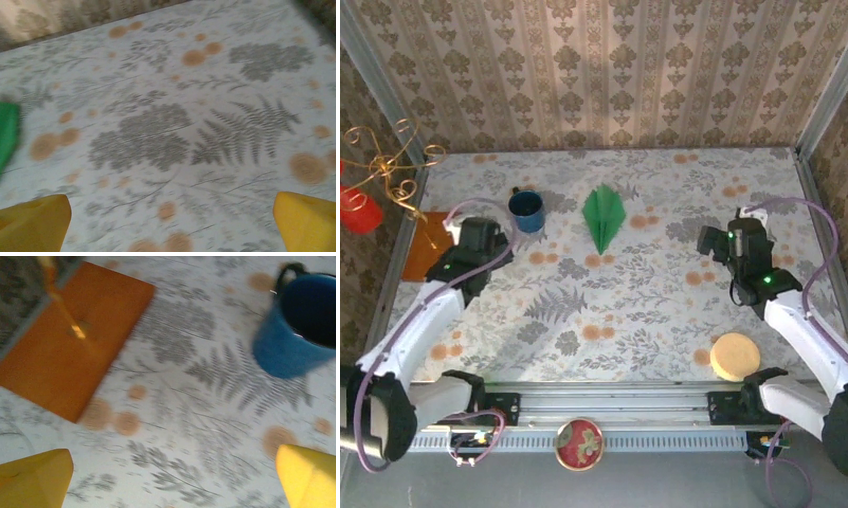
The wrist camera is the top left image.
Query: Measure the sideways offset of the paper plane near (7, 135) from the jaws.
a) 256mm right
b) 256mm left
Result: b
Query: Tell me how far into the scene the paper plane near (7, 135) sits, measured from the camera.
a) 199mm
b) 519mm
c) 321mm
Result: c
